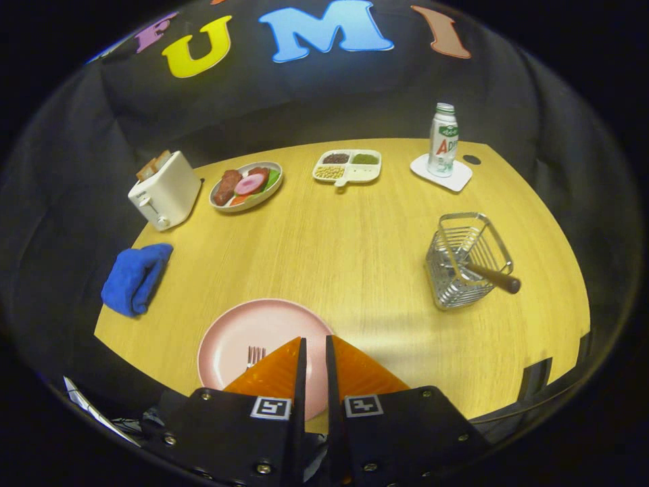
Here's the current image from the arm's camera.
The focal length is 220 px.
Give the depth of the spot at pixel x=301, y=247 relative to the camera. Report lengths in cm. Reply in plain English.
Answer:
About 37.3 centimetres from the camera.
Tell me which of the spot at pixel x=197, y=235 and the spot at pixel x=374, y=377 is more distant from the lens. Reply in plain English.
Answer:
Looks like the spot at pixel x=197, y=235.
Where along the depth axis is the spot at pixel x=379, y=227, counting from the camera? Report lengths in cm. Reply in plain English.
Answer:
Approximately 37.3 centimetres.
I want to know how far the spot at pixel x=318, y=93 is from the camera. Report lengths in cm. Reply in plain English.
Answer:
Somewhere near 52.9 centimetres.
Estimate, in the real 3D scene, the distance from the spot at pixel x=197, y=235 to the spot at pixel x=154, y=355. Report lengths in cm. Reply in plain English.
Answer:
They're about 32.4 centimetres apart.
